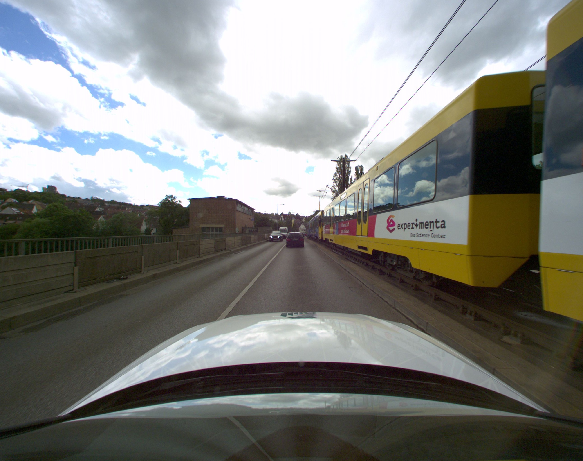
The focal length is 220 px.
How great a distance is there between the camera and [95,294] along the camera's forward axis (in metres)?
4.92

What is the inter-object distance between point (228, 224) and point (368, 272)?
47.5m

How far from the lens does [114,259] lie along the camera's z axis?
6036 mm

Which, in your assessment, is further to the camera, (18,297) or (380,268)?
(380,268)

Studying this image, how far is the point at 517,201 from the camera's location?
2.43m

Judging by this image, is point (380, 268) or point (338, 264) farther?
point (338, 264)

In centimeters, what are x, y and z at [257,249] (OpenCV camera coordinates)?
(-337, 177, 1939)

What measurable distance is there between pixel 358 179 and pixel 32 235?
111 m

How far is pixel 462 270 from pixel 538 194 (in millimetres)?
1636

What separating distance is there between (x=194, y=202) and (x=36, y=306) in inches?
2021

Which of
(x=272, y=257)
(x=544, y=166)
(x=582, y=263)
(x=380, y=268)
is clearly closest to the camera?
(x=582, y=263)

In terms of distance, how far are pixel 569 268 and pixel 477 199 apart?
1775mm

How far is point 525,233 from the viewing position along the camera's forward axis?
91.8 inches

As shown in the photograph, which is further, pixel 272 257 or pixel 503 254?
pixel 272 257

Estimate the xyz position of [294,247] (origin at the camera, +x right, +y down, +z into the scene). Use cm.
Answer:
(-15, 172, 2075)

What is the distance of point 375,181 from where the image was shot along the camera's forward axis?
757 centimetres

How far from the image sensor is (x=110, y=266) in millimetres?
5931

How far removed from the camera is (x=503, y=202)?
102 inches

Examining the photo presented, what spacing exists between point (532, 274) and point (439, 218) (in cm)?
163

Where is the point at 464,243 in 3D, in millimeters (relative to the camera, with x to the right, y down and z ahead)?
(2710, 228, 3503)

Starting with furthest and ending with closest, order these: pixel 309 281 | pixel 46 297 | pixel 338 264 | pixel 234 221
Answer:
1. pixel 234 221
2. pixel 338 264
3. pixel 309 281
4. pixel 46 297

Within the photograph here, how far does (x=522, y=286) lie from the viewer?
2.38 m

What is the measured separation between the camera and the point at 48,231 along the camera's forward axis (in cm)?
7118
